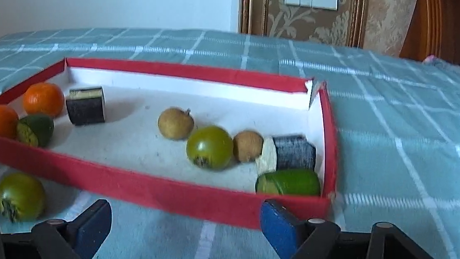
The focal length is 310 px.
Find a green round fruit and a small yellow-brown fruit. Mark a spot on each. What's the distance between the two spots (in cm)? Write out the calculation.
Green round fruit: pixel (33, 128), depth ≈ 24.2 cm
Small yellow-brown fruit: pixel (248, 143), depth ≈ 23.4 cm
Difference across the image ≈ 17.7 cm
Depth difference = 24.2 − 23.4 = 0.8 cm
Total distance = √(difference across the image² + depth difference²) = √(17.7² + 0.8²) = 17.7 cm
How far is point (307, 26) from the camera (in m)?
0.833
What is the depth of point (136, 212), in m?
0.198
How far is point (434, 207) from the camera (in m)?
0.187
